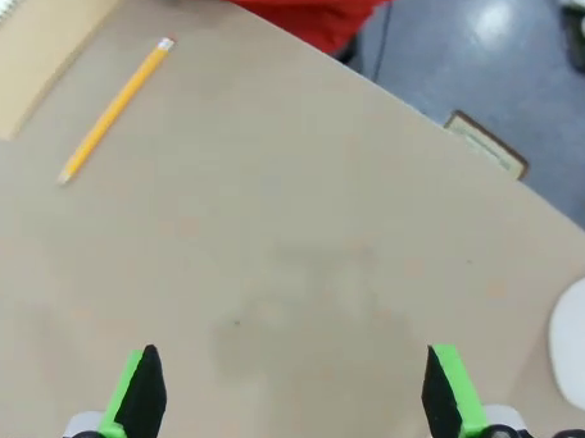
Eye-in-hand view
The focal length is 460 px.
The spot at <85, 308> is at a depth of 39 cm.
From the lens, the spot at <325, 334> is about 39 cm away.
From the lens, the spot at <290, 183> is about 41 cm away.
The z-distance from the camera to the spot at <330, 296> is 39 cm.
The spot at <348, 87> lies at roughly 43 cm from the camera.
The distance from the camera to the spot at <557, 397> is 37 cm.
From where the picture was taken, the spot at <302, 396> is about 37 cm away.
